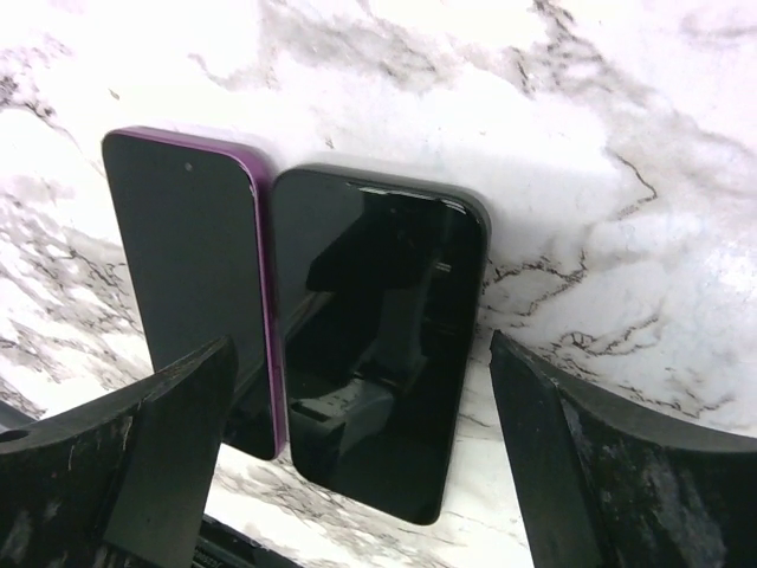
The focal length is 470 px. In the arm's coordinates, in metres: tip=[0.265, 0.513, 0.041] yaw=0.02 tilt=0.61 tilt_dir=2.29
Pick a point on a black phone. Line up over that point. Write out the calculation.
Black phone: pixel (379, 343)
Spot straight below the gripper: (377, 331)
Error right in the image ≈ 0.000 m
Error up in the image ≈ -0.005 m
Image right, in the arm's axes = (cos(yaw), sin(yaw)) = (cos(0.02), sin(0.02)) = (1.000, 0.020)
Image up, in the arm's axes = (-sin(yaw), cos(yaw)) = (-0.020, 1.000)
Move = error right * image right + error up * image up = 0.000 * (1.000, 0.020) + (-0.005) * (-0.020, 1.000) = (0.000, -0.005) m
New position = tip + move = (0.265, 0.513) + (0.000, -0.005) = (0.265, 0.508) m
Distance to move = sqrt(0.000^2 + (-0.005)^2) = 0.005 m
Lined up to begin with (within 0.02 m)? 0.005 < 0.02, so yes
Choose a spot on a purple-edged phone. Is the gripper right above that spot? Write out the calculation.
Purple-edged phone: pixel (189, 284)
Spot straight below the gripper: (377, 331)
Error right in the image ≈ -0.080 m
Error up in the image ≈ 0.006 m
Image right, in the arm's axes = (cos(yaw), sin(yaw)) = (cos(0.02), sin(0.02)) = (1.000, 0.020)
Image up, in the arm's axes = (-sin(yaw), cos(yaw)) = (-0.020, 1.000)
Move = error right * image right + error up * image up = -0.080 * (1.000, 0.020) + 0.006 * (-0.020, 1.000) = (-0.080, 0.004) m
New position = tip + move = (0.265, 0.513) + (-0.080, 0.004) = (0.185, 0.517) m
Distance to move = sqrt((-0.080)^2 + 0.004^2) = 0.080 m
Lined up (within 0.02 m)? 0.080 >= 0.02, so no
